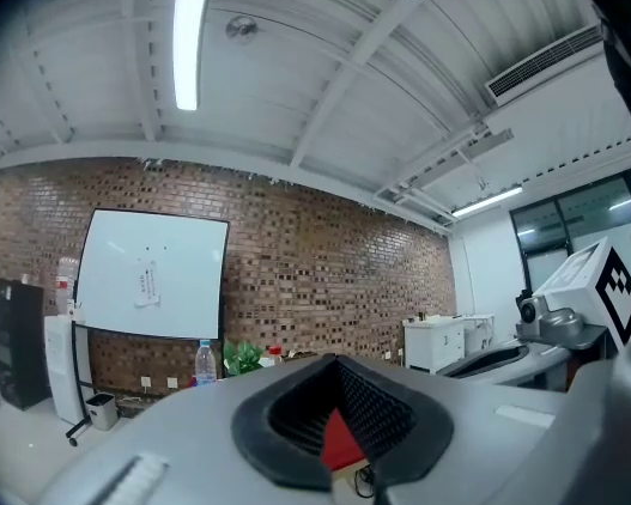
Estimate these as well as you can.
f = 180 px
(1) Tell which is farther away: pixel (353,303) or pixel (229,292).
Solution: pixel (353,303)
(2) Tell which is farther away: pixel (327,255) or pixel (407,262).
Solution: pixel (407,262)
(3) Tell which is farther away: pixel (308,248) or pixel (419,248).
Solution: pixel (419,248)
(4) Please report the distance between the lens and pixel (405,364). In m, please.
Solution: approx. 2.06m
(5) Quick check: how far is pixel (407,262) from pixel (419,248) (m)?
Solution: approx. 0.49m
